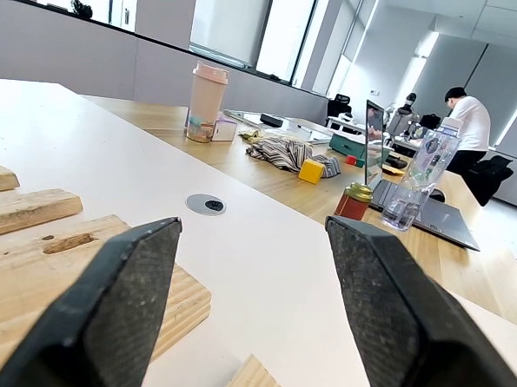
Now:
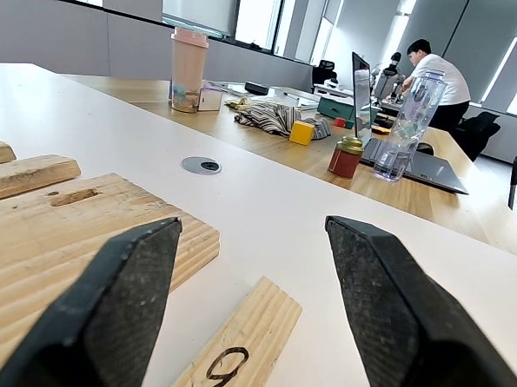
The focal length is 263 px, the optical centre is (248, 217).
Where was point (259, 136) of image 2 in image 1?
[268, 171]
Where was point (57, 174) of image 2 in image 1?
[58, 211]
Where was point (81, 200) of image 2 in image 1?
[75, 247]
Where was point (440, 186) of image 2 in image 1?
[450, 240]
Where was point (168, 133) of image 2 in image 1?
[178, 165]
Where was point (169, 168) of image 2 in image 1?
[172, 206]
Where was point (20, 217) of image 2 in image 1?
[9, 266]
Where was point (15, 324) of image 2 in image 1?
out of view
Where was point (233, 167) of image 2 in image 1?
[237, 208]
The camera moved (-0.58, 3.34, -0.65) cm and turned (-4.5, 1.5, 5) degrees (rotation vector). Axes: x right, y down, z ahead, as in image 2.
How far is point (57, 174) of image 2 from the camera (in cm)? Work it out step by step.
In image 1: (58, 211)
Lens distortion: small
Without the rotation = (58, 211) rotated by (4.5, -1.5, -5) degrees = (46, 207)
Disparity in y = 207 − 174 = 33 px
Pixels from centre = 207 − 217 = -10 px
Depth = (focal length × move down − pixels from centre × move ahead) / disparity = (263 × 3.34 − (-10) × (-0.65)) / 33 = (878.42 − 6.5) / 33 = 871.92 / 33 = 26.4 cm
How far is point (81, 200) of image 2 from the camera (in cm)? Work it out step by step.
In image 1: (75, 247)
Lens distortion: small
Without the rotation = (75, 247) rotated by (4.5, -1.5, -5) degrees = (69, 242)
Disparity in y = 242 − 200 = 42 px
Pixels from centre = 242 − 217 = 25 px
Depth = (focal length × move down − pixels from centre × move ahead) / disparity = (263 × 3.34 − 25 × (-0.65)) / 42 = (878.42 − (-16.25)) / 42 = 894.67 / 42 = 21.3 cm
